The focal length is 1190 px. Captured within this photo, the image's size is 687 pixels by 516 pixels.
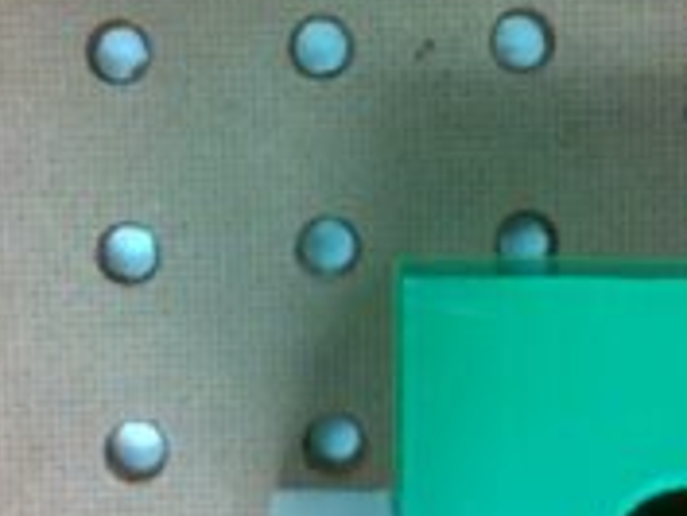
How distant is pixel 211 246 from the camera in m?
0.148

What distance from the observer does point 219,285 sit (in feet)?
0.488

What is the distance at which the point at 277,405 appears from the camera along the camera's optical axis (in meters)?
0.150

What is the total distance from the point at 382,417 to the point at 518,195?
0.033 meters

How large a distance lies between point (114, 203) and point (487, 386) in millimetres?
104

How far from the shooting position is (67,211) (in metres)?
0.148

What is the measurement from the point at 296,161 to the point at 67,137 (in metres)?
0.028

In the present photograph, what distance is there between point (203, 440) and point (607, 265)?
5.4 centimetres

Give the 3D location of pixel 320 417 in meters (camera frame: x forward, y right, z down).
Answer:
(0.150, -0.003, 0.020)

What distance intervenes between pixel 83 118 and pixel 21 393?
0.035 metres

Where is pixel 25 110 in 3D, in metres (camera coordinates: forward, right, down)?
(0.147, -0.039, -0.018)

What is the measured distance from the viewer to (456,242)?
0.148 meters

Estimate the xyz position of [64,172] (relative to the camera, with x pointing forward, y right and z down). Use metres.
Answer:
(0.148, -0.034, -0.011)

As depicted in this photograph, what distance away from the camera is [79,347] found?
0.491 feet

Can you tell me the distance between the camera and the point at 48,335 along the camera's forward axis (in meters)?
0.149

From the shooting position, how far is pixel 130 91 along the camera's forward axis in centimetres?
14.7

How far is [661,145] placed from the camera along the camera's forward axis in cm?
14.6

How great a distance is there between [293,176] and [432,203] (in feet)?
0.058
